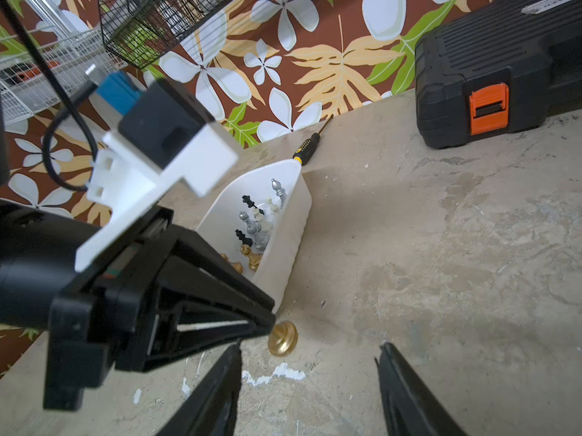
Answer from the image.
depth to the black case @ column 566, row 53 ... 26.0 cm
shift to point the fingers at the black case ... right: 27.2 cm / up: 11.7 cm
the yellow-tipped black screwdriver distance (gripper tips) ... 42.2 cm
